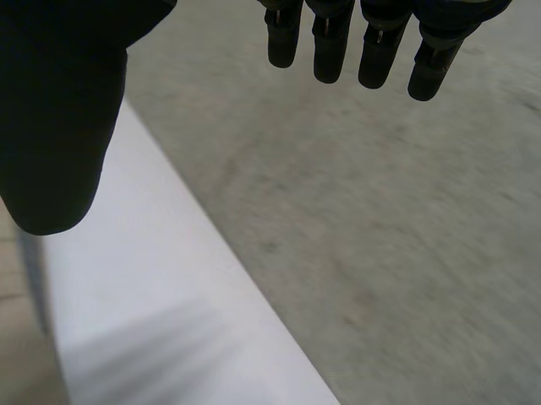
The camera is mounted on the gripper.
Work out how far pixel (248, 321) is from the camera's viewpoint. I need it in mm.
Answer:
583 millimeters
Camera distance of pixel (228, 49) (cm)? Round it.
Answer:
73 centimeters
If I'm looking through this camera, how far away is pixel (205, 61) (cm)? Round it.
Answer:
75 centimeters
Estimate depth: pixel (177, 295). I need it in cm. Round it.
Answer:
51 centimeters
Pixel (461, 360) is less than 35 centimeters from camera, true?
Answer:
no
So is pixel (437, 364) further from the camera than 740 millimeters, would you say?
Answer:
no
